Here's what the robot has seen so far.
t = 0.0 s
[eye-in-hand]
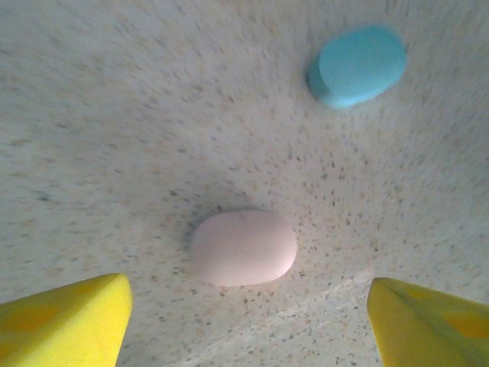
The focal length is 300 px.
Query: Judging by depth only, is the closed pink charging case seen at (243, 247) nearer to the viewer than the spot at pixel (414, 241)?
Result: yes
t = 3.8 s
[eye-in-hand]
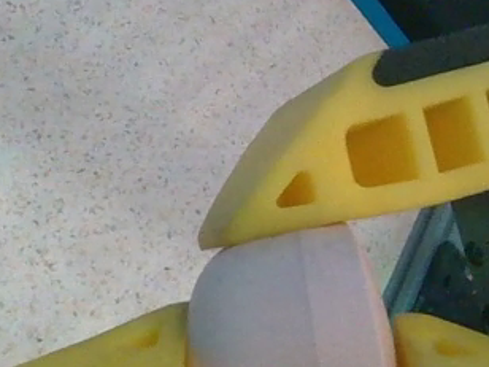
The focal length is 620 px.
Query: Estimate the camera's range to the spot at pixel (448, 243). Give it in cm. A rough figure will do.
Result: around 56 centimeters
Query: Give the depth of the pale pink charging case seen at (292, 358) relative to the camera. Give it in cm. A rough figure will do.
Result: around 7 centimeters
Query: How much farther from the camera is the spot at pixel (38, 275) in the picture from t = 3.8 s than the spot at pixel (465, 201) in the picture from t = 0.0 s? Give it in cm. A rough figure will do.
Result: 12 centimeters
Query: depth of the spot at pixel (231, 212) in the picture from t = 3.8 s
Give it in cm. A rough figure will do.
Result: around 10 centimeters
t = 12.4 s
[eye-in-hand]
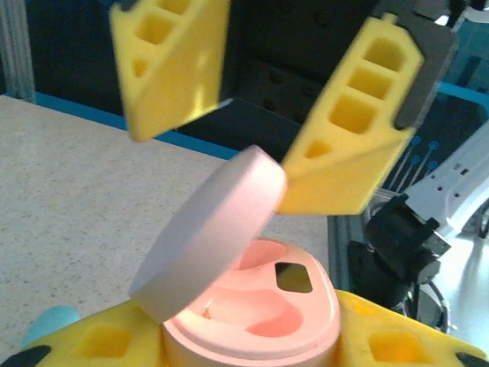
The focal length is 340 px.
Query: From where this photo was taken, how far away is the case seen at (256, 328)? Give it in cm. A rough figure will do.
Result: around 7 centimeters
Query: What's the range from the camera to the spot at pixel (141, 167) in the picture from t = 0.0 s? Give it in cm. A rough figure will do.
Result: around 18 centimeters
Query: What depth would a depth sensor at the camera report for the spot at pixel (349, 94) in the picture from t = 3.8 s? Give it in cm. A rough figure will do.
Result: around 9 centimeters
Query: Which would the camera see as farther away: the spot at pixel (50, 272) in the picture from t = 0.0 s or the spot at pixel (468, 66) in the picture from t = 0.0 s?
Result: the spot at pixel (468, 66) in the picture from t = 0.0 s
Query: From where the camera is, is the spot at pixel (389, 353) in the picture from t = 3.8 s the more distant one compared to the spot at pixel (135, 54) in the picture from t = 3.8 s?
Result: no
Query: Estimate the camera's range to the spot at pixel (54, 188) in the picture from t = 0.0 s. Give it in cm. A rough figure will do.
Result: around 17 centimeters
